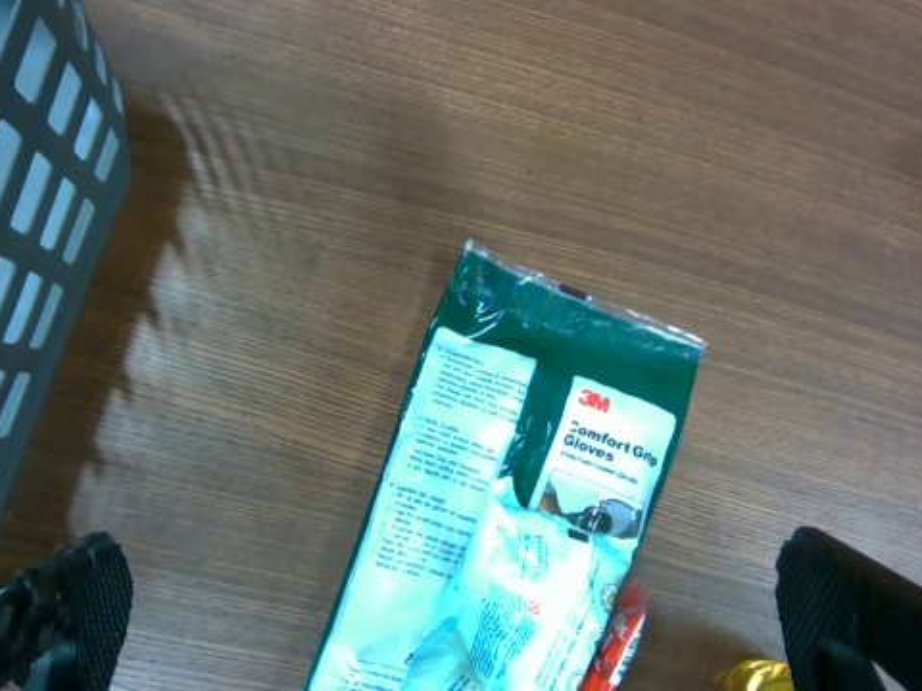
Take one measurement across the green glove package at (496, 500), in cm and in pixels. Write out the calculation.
Real size: about 12.4 cm
Edge pixels: (386, 464), (634, 547)
Apparent size = sqrt((634 - 386)^2 + (547 - 464)^2) = 262 px
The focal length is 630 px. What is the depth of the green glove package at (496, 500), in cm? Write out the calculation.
Depth = focal length * real size / apparent size = 630 * 12.4 / 262 = 29.8 cm
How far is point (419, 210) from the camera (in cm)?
32.2
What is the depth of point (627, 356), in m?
0.317
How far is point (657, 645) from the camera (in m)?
0.310
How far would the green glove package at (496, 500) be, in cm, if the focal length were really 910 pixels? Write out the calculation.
Depth = focal length * real size / apparent size = 910 * 12.4 / 262 = 43.1 cm
